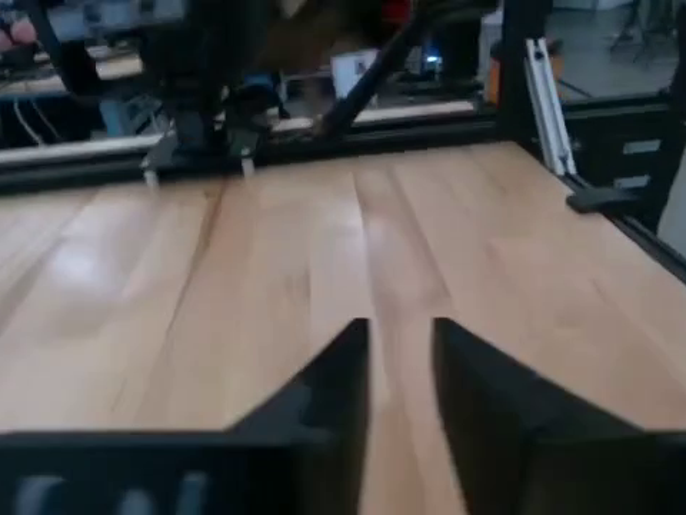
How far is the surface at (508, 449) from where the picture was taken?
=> 6.2 cm
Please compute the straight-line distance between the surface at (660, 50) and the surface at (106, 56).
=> 470.8 cm
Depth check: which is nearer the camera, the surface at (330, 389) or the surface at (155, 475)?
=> The surface at (155, 475)
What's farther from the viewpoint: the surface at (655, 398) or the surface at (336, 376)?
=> The surface at (655, 398)
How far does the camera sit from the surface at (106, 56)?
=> 19.2 cm
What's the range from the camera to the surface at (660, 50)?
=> 368.0 cm
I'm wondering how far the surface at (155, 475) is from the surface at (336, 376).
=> 4.1 cm
